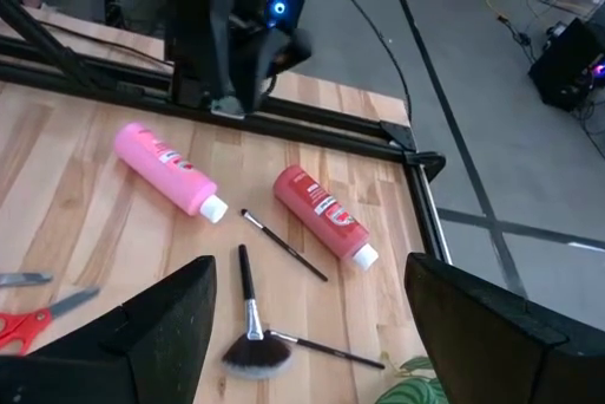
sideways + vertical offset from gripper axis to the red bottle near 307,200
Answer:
1.9 cm to the right / 10.5 cm down.
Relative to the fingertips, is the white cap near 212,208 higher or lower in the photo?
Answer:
Higher.
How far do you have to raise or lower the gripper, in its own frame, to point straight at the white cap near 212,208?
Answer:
10.3 cm down.
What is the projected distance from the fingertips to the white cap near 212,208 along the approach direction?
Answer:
33.1 cm.
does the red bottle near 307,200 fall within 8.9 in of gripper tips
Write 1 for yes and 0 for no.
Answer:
0
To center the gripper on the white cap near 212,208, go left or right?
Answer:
Left.
